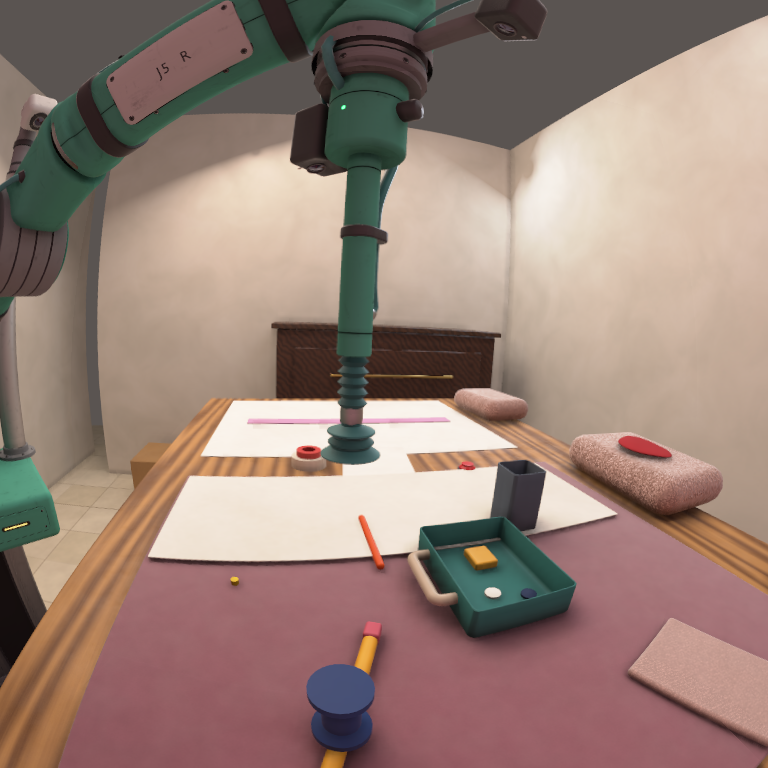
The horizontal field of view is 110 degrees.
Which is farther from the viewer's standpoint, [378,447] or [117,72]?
[378,447]

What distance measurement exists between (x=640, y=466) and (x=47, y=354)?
123.21 inches

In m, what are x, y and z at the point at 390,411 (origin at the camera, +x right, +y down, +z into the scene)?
(0.027, 0.114, 1.649)

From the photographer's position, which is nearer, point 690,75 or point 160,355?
point 690,75

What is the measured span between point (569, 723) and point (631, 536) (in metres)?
0.47

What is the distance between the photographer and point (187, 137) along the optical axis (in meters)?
2.12

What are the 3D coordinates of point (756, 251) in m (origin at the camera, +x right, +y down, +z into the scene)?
(1.396, -0.497, 0.969)

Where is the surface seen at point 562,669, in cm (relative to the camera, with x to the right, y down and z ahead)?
(20.8, 33.3, 34.9)

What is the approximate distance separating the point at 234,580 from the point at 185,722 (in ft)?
0.80

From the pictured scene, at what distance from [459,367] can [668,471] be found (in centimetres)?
164.8

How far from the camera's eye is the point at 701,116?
105.6cm

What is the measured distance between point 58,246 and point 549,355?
2504 mm

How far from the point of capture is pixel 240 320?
96.27 inches

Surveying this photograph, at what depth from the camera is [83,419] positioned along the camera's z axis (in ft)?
8.34

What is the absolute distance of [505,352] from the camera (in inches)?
114.63

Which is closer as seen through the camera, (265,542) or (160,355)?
(265,542)

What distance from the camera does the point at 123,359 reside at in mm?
2288

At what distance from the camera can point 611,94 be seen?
1.55 meters

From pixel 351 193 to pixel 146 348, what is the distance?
264.6cm

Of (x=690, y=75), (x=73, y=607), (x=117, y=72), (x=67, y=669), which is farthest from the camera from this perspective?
(x=690, y=75)

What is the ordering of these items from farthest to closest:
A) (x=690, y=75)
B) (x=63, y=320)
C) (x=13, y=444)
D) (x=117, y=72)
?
(x=63, y=320)
(x=690, y=75)
(x=13, y=444)
(x=117, y=72)

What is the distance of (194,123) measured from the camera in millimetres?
2111

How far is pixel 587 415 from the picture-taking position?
2.02m
